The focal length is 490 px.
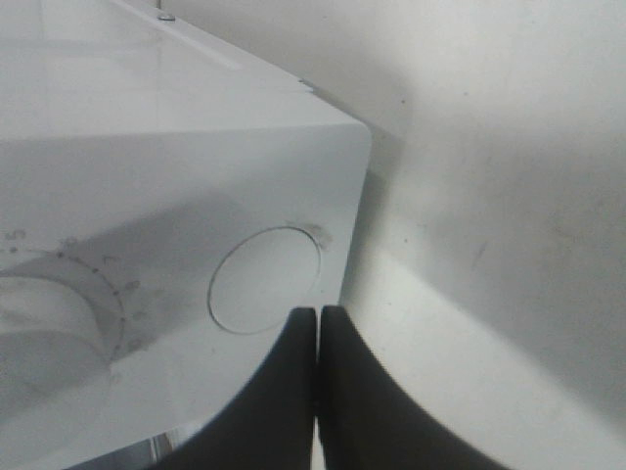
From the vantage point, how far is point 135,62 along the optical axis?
15.2 cm

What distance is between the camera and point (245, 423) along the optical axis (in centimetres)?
7.0

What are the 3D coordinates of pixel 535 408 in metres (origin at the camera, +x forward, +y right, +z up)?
(0.121, 0.054, -0.047)

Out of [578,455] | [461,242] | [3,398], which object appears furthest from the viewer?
[461,242]

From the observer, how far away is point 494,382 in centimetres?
13.0

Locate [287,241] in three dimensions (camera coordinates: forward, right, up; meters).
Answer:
(0.132, -0.007, -0.007)

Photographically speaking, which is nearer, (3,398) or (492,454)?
(3,398)

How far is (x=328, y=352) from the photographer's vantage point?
0.10m

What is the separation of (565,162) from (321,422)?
0.08 meters

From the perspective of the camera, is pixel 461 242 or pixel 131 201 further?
pixel 461 242

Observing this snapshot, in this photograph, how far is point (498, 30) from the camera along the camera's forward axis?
0.12 m

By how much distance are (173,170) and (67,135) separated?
21mm

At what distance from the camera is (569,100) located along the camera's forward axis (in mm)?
104

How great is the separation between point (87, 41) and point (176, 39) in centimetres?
4.0

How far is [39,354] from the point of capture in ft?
0.30

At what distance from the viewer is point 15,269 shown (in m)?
0.10
